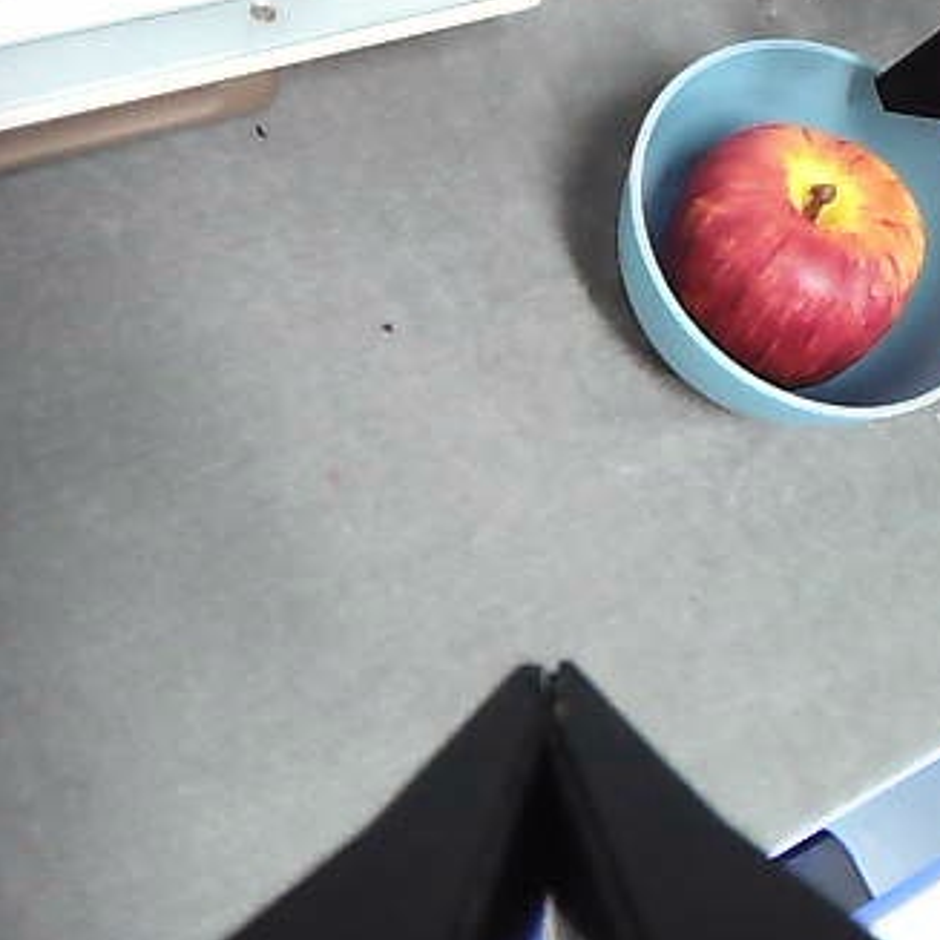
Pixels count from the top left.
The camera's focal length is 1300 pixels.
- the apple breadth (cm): 7.0
